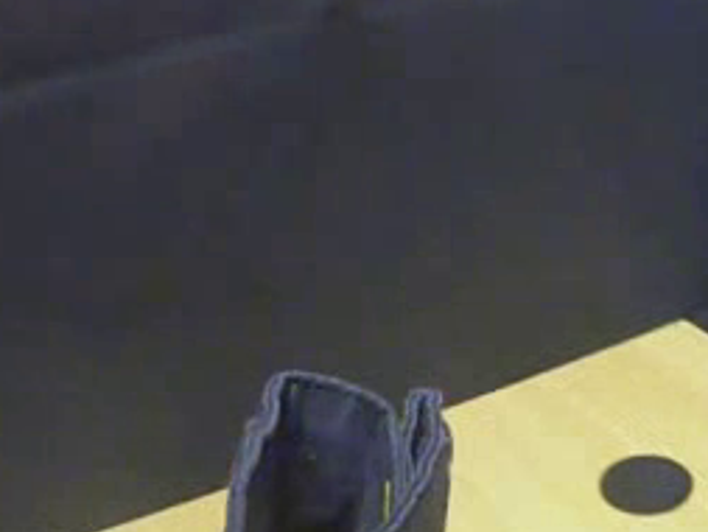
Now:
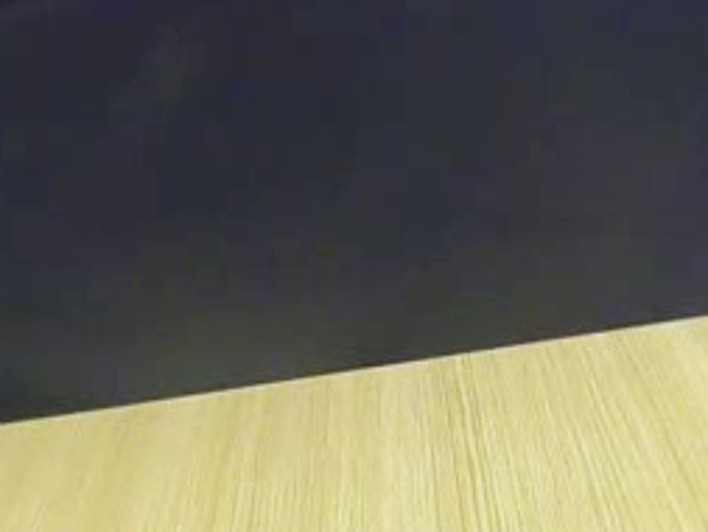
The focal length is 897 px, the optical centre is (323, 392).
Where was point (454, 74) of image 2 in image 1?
[19, 256]
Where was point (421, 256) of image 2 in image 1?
[31, 438]
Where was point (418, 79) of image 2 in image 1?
out of view
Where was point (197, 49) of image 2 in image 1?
out of view
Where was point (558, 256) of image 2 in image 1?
[168, 415]
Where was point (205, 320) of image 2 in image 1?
out of view
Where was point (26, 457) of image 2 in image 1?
out of view
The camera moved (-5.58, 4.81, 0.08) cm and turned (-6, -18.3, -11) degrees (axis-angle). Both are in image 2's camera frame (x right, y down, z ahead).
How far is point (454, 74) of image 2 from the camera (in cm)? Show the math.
Same point in image 1: (19, 256)
Lens distortion: too large to triangulate
Depth by eye ≈ 41.4 cm
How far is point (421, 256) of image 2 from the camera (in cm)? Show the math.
Same point in image 1: (31, 438)
Lens distortion: too large to triangulate
Depth by eye ≈ 49.3 cm
